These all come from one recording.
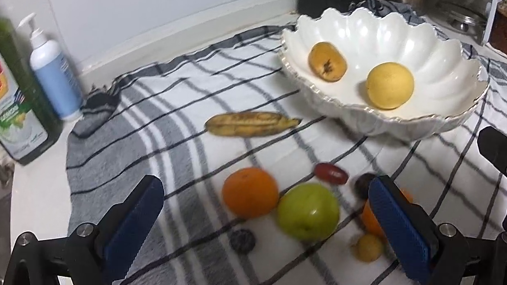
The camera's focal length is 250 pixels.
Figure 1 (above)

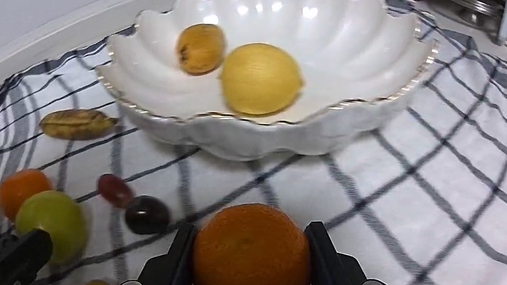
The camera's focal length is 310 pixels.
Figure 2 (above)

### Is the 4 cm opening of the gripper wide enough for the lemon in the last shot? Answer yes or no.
no

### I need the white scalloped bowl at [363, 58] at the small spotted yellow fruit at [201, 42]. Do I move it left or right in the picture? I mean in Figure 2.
left

